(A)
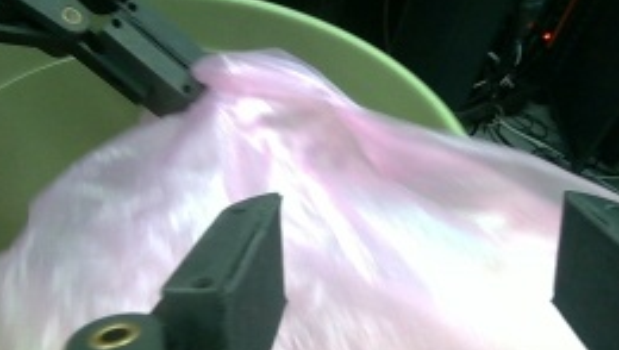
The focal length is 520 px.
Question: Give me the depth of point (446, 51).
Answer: around 1549 millimeters

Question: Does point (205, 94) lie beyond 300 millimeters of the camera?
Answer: nope

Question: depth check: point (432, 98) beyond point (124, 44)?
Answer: yep

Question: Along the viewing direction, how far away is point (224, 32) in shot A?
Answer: around 289 millimeters

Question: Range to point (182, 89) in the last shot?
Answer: around 184 millimeters

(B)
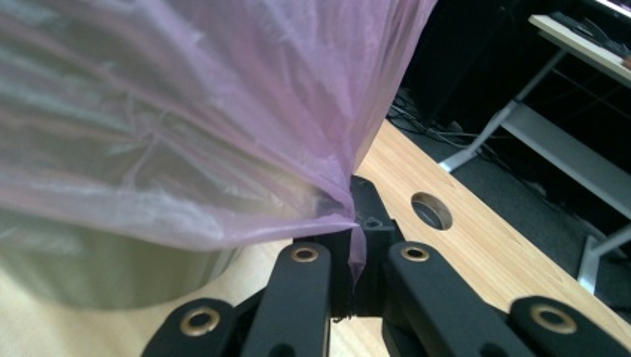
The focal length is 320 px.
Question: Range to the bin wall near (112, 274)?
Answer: around 156 millimeters

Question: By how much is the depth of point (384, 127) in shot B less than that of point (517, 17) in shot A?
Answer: 1268 millimeters

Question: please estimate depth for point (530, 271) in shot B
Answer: around 331 millimeters

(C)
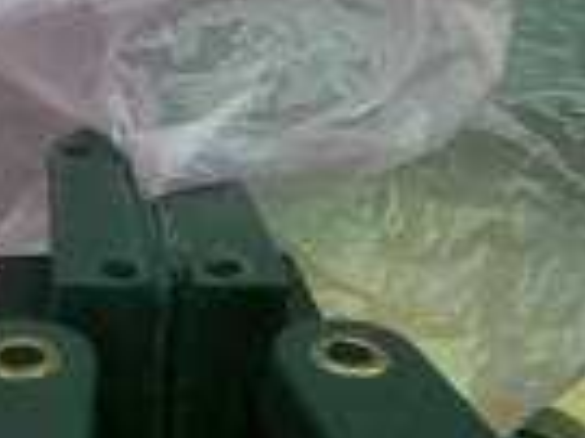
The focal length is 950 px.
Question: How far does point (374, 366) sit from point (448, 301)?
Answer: around 90 millimeters

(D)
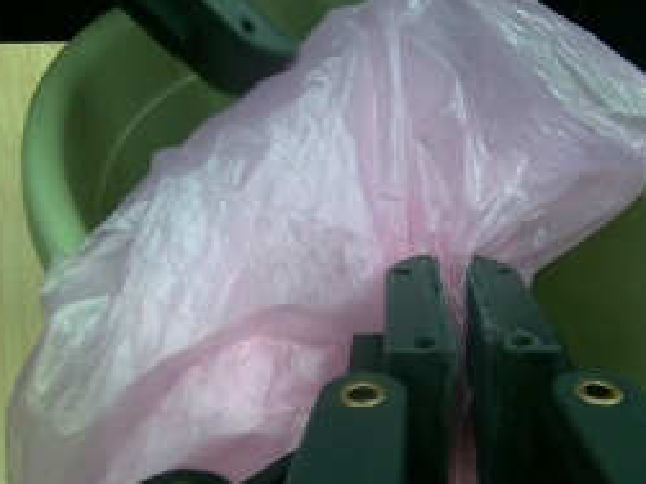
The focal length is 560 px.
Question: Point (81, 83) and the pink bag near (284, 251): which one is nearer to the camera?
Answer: the pink bag near (284, 251)

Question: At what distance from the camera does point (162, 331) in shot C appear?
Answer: around 81 millimeters

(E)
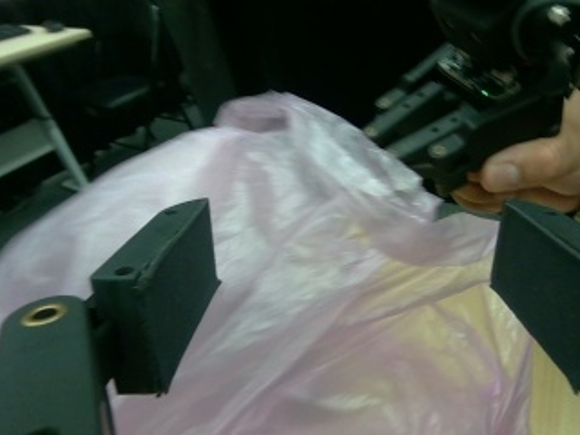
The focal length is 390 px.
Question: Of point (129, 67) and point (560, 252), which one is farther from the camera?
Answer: point (129, 67)

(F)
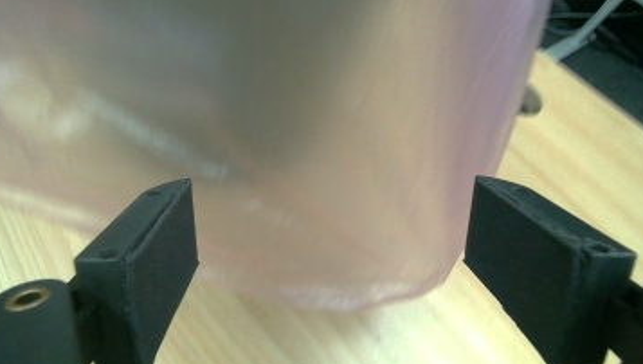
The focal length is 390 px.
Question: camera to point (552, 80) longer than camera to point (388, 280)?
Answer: yep

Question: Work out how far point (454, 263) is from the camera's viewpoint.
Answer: around 250 millimeters

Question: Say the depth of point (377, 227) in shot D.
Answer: around 118 millimeters

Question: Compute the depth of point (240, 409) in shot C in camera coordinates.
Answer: around 84 millimeters

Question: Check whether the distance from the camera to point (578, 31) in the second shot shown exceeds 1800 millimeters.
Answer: nope

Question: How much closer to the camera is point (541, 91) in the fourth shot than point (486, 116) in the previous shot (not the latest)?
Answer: 31 millimeters

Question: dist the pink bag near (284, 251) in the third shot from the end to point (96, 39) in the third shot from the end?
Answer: around 101 millimeters

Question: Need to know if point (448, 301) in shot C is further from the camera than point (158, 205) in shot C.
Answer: yep

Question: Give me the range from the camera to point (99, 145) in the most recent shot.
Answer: around 230 millimeters

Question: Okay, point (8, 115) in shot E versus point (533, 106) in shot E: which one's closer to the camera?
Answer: point (533, 106) in shot E

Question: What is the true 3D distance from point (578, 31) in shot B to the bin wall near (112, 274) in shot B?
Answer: around 1563 millimeters

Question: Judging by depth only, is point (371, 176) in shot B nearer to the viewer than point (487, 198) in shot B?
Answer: yep

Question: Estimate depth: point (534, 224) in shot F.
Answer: around 78 millimeters

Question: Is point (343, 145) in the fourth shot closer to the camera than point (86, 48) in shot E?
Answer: yep

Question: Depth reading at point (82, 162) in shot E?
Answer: around 2075 millimeters

